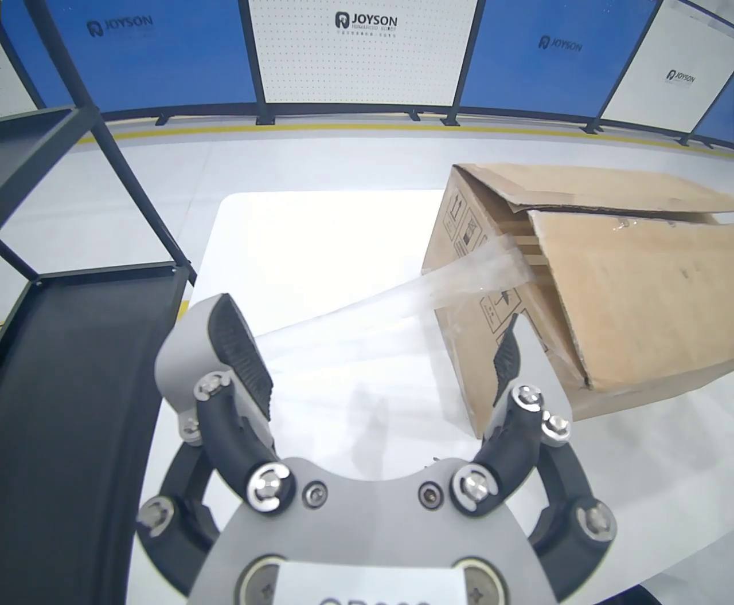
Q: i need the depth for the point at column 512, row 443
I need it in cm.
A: 6.9
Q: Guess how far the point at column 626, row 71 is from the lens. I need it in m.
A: 2.040
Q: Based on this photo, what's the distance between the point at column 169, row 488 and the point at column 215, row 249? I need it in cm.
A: 40.5
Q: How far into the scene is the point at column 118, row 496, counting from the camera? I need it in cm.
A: 37.2
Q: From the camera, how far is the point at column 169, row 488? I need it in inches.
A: 2.7
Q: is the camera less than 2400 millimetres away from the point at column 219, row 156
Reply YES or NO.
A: YES.
